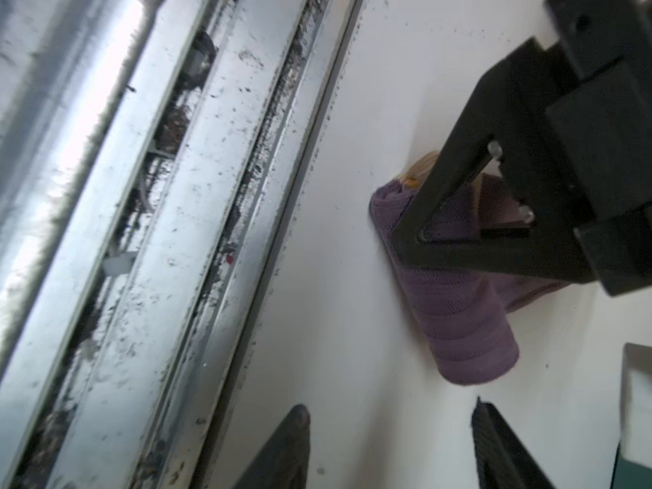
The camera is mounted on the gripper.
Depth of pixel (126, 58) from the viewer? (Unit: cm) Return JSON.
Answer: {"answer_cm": 12.0}
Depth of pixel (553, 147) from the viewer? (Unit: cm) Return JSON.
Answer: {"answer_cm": 8.0}
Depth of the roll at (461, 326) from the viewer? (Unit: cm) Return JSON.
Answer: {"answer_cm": 13.8}
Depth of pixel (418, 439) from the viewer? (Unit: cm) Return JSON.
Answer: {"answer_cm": 17.9}
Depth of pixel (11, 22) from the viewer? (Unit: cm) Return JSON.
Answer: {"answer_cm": 11.0}
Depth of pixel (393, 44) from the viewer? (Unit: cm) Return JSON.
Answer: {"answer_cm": 15.9}
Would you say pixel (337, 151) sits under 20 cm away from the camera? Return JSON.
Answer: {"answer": true}
